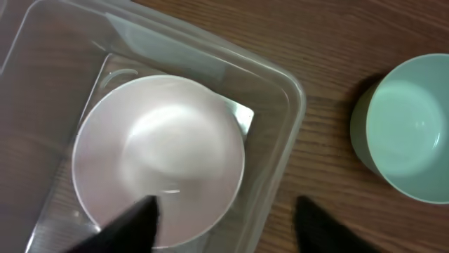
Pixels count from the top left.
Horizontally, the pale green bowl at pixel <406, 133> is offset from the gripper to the right.
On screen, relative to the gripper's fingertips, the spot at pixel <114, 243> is lower.
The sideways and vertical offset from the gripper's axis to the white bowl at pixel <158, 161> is 5.0 cm left and 2.7 cm down.
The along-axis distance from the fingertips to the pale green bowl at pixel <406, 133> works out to 13.1 cm.
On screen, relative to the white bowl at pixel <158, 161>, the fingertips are lower.
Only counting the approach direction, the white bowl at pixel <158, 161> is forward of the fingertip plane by 7.5 cm.
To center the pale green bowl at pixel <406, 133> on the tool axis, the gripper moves 18.3 cm right and 3.0 cm down.
